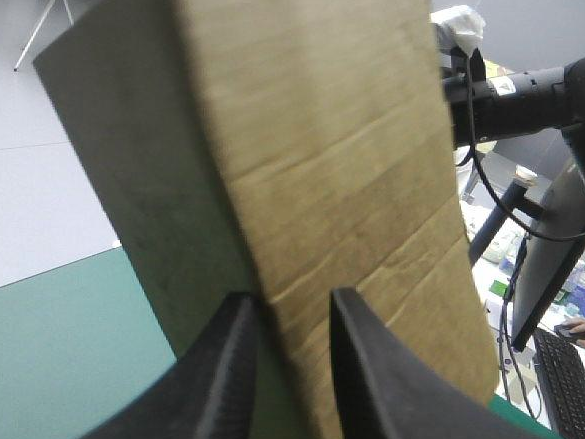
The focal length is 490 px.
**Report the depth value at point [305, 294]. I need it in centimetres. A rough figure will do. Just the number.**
13

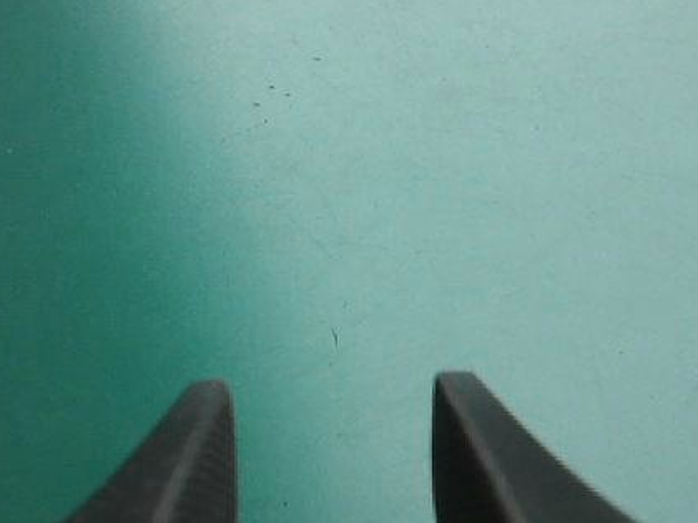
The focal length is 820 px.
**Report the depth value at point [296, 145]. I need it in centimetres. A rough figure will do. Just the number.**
40

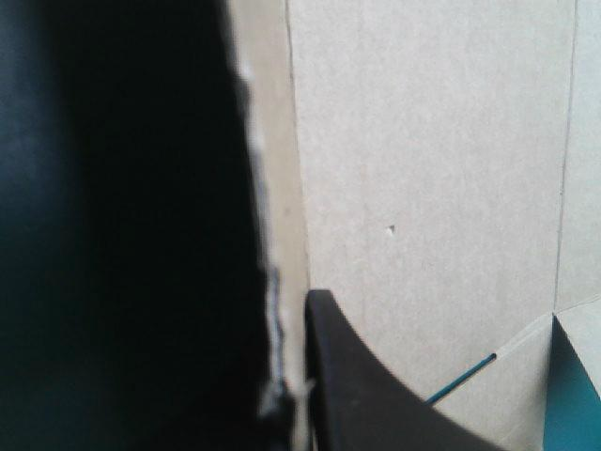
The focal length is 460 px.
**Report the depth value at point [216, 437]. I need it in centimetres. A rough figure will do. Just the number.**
6

